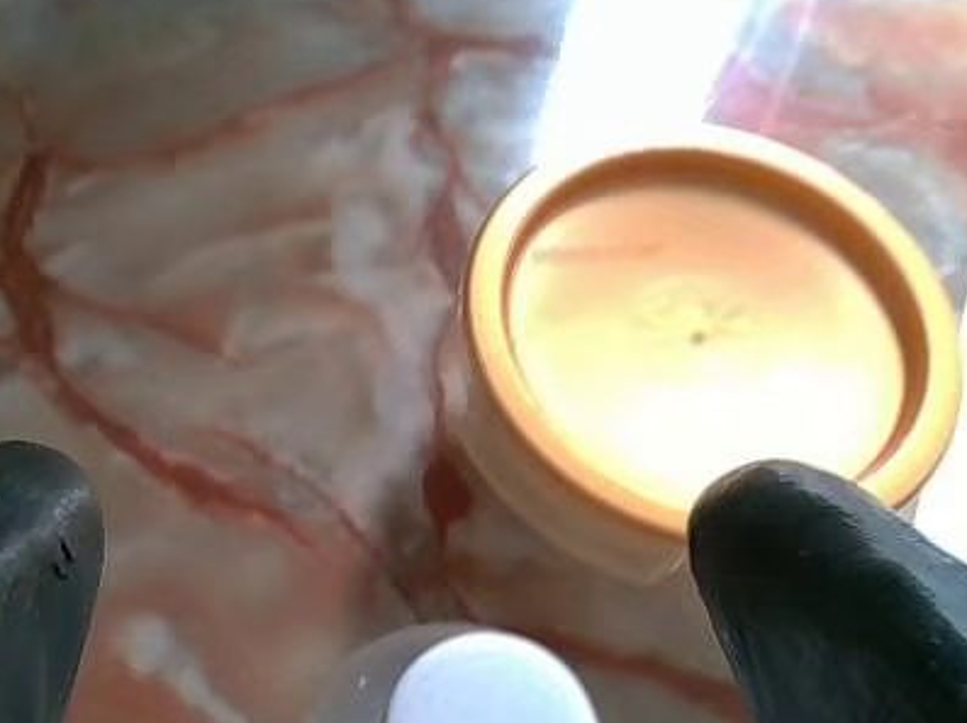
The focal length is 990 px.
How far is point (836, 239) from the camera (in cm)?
27.0
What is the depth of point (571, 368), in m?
0.253
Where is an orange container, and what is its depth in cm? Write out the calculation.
Location: (690, 310)
Endpoints: (465, 416), (935, 270)
Size in the image = sqrt((935 - 465)^2 + (416 - 270)^2) = 492 px
Actual size ≈ 13.3 cm
Depth = focal length * actual size / size in the image = 990 * 13.3 / 492 = 26.8 cm
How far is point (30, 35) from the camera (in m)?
0.372
